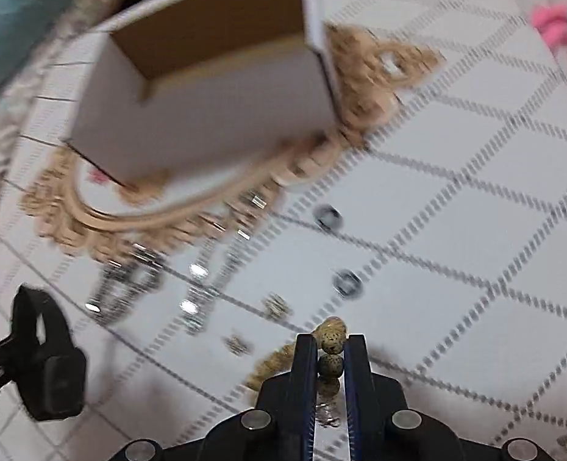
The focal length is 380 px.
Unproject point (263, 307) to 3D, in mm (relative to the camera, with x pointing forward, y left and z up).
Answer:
(207, 11, -42)

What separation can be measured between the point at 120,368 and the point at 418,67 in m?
0.290

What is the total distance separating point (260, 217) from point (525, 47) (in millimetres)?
238

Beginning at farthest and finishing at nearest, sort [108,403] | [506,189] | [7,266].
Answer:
[7,266] → [108,403] → [506,189]

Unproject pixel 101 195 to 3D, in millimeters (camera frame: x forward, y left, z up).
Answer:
(285, 151, 30)

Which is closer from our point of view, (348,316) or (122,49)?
(348,316)

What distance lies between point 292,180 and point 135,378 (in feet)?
0.531

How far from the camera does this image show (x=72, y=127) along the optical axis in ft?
0.731

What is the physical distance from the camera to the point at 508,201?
186 mm

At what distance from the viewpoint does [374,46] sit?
0.847ft

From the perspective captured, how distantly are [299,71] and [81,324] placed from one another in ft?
0.743

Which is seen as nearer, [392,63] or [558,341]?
[558,341]

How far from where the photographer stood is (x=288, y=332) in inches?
7.79

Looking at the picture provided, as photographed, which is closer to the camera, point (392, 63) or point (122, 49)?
point (392, 63)

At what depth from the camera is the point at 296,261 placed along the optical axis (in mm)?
212

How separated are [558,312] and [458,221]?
7.7cm

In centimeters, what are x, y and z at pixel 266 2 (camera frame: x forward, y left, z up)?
(25.8, 1.8, 18.0)

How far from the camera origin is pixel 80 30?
1.707ft

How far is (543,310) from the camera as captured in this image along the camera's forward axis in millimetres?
159

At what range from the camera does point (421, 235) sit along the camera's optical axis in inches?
7.69

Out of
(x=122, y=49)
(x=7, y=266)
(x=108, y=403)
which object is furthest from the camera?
(x=7, y=266)

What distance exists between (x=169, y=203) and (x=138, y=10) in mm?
327

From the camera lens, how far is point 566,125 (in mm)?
189
